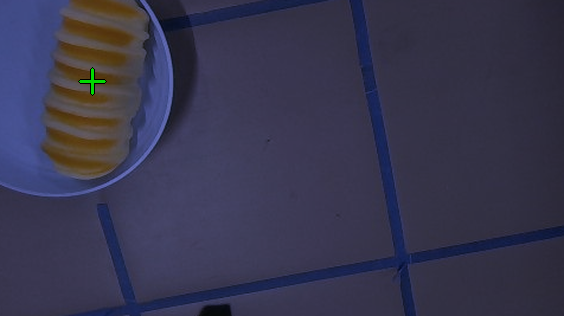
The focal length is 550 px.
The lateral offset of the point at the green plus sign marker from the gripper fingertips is 210 mm to the left.
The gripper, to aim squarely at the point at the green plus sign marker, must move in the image up.
